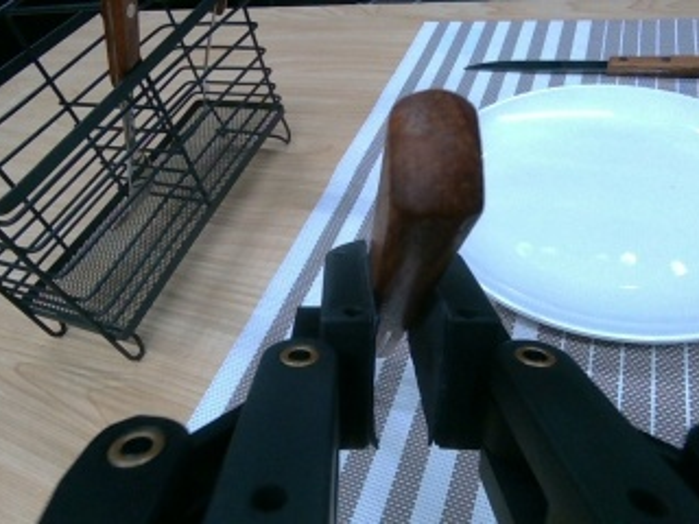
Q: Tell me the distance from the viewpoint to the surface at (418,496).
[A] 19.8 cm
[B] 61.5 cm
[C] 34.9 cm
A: A
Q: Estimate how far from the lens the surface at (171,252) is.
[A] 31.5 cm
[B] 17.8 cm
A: A
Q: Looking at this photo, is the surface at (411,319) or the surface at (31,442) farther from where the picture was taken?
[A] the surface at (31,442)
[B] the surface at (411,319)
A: A
